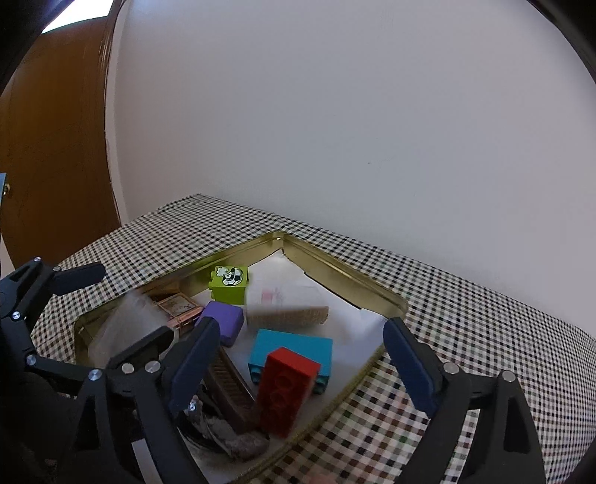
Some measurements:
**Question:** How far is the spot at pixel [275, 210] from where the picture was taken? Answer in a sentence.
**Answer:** The spot at pixel [275, 210] lies at roughly 21.4 inches from the camera.

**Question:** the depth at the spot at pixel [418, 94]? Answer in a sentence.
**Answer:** The spot at pixel [418, 94] appears at a camera distance of 10.6 inches.

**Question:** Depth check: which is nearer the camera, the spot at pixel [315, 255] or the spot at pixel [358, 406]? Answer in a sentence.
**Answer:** Between the spot at pixel [315, 255] and the spot at pixel [358, 406], the one that comes first in depth is the spot at pixel [358, 406].

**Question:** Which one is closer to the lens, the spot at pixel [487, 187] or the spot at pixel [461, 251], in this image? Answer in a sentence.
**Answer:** In the comparison between the spot at pixel [487, 187] and the spot at pixel [461, 251], the closer to the camera is the spot at pixel [487, 187].

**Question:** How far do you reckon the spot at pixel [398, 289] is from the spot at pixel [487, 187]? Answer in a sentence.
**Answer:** The distance from the spot at pixel [398, 289] to the spot at pixel [487, 187] is 9.7 inches.

